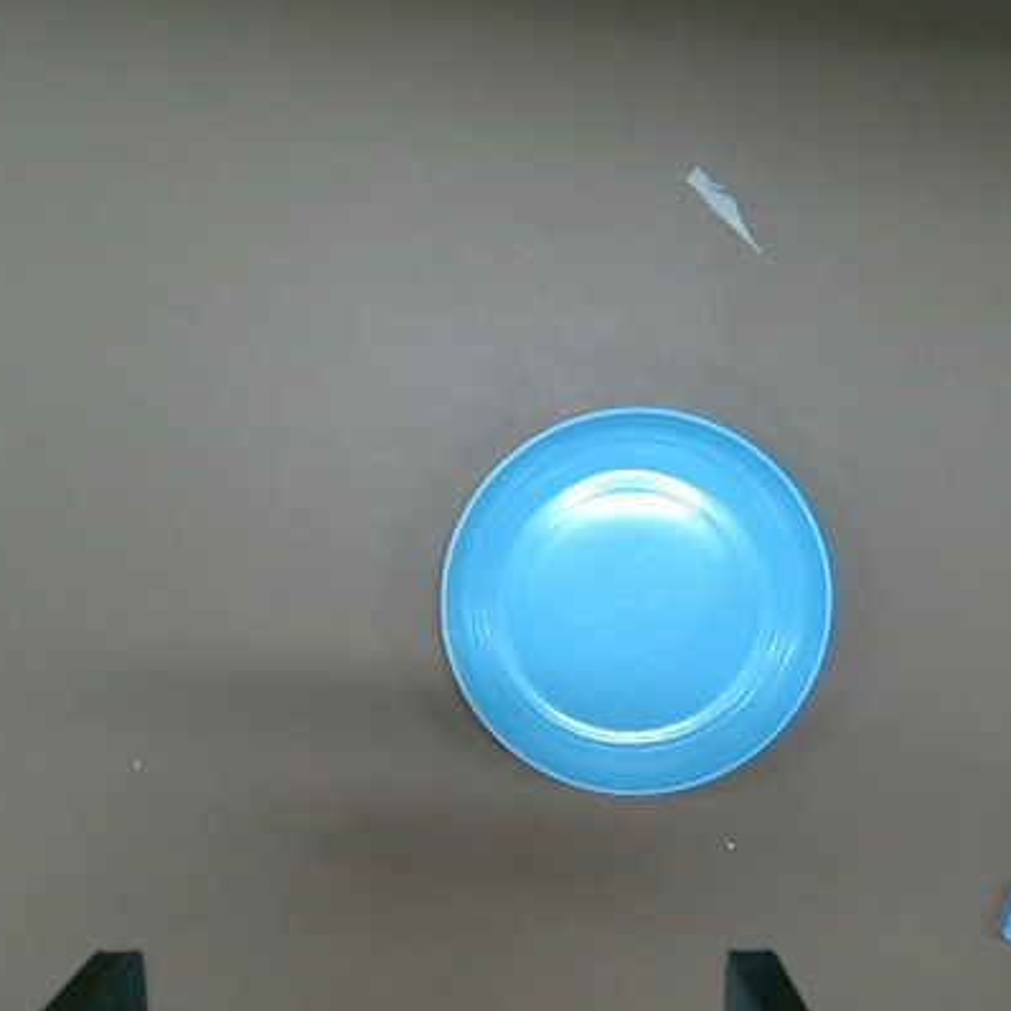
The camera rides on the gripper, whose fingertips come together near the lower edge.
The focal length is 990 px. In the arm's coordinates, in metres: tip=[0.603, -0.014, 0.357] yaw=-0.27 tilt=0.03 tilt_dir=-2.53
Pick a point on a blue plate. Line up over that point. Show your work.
Blue plate: at (636, 575)
Where the gripper would land: (495, 644)
Offset right in the picture ~ 0.074 m
Offset up in the picture ~ 0.034 m
Picture right, in the arm's axes = (cos(yaw), sin(yaw)) = (cos(-0.27), sin(-0.27)) = (0.964, -0.267)
Picture up, in the arm's axes = (-sin(yaw), cos(yaw)) = (0.267, 0.964)
Move = offset right * picture right + offset up * picture up = 0.074 * (0.964, -0.267) + 0.034 * (0.267, 0.964) = (0.080, 0.013) m
New position = tip + move = (0.603, -0.014) + (0.080, 0.013) = (0.683, -0.001) m
Distance to move = sqrt(0.080**2 + 0.013**2) = 0.081 m
Lined up before the move (within 0.02 m)? 0.081 >= 0.02, so no
